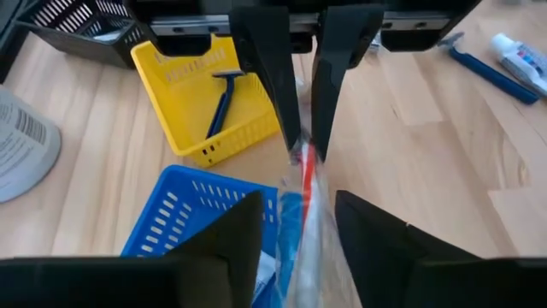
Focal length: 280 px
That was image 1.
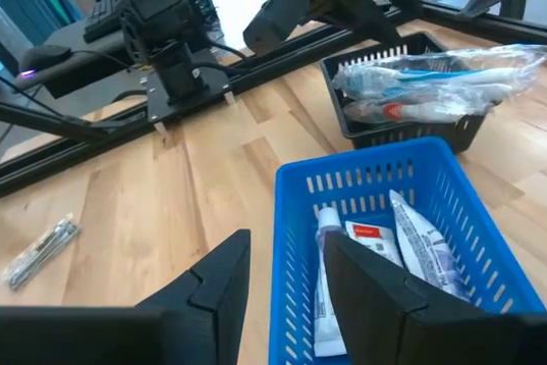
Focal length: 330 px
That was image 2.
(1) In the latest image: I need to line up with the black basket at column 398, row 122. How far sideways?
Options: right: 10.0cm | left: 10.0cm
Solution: right: 10.0cm
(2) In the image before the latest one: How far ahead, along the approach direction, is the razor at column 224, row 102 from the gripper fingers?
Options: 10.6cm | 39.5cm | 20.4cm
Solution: 20.4cm
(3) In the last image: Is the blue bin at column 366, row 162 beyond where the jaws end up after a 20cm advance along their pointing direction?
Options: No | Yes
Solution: No
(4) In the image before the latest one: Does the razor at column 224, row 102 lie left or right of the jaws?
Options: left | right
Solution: left
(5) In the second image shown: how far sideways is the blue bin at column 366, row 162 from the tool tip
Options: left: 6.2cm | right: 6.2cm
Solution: right: 6.2cm
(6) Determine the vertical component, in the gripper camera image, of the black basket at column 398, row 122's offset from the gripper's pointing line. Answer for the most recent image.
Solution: Up: 1.0cm
